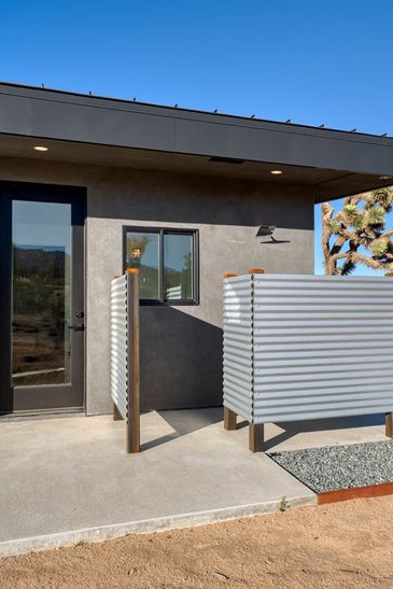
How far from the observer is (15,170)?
5.27 metres

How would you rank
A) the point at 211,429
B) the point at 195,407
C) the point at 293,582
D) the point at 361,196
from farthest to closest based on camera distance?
1. the point at 361,196
2. the point at 195,407
3. the point at 211,429
4. the point at 293,582

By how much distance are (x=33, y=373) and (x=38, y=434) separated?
0.92 metres

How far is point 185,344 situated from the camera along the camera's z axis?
5.84 metres

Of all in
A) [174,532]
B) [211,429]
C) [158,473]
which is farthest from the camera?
[211,429]

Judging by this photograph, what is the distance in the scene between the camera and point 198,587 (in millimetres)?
2257

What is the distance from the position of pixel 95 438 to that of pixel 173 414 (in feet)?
4.07

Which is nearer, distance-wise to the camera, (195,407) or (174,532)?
(174,532)

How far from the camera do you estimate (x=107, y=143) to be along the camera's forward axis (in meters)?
4.58

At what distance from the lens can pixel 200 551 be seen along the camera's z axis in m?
2.60

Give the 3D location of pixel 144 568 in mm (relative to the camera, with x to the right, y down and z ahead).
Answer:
(-261, 1383, 2426)

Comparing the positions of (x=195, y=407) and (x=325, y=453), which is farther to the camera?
(x=195, y=407)

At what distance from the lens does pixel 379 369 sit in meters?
4.47

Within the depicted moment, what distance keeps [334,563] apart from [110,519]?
4.19 feet

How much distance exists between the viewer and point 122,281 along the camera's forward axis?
4.52 metres

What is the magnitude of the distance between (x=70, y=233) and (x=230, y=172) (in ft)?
6.52

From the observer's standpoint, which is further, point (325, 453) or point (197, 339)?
point (197, 339)

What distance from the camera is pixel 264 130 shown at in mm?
4981

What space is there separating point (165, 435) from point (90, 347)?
144 centimetres

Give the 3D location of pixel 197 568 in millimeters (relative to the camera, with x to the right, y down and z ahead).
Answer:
(6, 1393, 2437)

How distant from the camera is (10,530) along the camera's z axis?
2.70m

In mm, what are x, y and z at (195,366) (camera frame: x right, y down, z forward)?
(-11, 880, 5887)

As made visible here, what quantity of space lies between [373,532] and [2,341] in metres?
4.10
